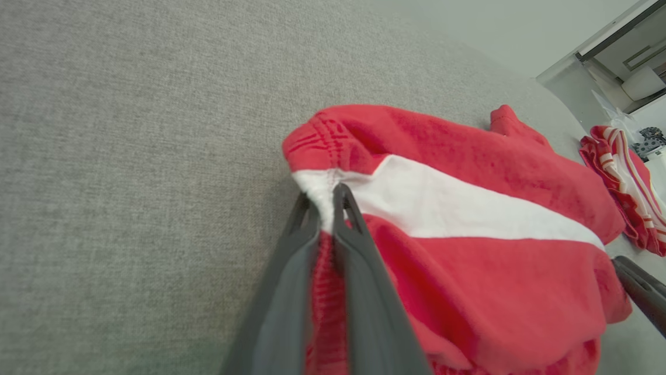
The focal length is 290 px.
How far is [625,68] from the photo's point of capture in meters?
3.662

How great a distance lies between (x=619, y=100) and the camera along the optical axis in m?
3.433

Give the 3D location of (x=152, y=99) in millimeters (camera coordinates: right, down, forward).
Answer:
(-82, -40, 124)

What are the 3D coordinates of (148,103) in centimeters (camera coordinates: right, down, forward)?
(-8.3, -3.8, 12.2)

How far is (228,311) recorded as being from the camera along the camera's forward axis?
107mm

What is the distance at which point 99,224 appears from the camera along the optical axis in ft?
0.317

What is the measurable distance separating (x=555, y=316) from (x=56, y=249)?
0.211m

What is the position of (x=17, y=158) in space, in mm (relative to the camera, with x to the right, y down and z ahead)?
(-112, -10, 91)

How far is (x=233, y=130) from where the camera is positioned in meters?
0.138

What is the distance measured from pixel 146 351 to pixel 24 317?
0.037m

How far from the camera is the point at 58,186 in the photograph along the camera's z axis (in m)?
0.094

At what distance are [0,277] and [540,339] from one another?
0.666ft

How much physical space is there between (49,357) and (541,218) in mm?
228

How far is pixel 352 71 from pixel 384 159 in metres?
0.105

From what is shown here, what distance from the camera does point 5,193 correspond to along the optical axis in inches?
3.37

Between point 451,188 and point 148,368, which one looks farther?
point 451,188

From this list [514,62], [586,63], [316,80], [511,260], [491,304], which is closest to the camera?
[491,304]

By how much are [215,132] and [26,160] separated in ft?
0.228

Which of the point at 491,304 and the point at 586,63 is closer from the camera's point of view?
the point at 491,304

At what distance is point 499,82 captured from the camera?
1.211ft

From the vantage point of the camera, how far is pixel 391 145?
13.4 centimetres

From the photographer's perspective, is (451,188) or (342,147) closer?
(342,147)

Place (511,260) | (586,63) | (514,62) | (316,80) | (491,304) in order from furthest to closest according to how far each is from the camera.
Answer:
(586,63) > (514,62) > (316,80) > (511,260) > (491,304)
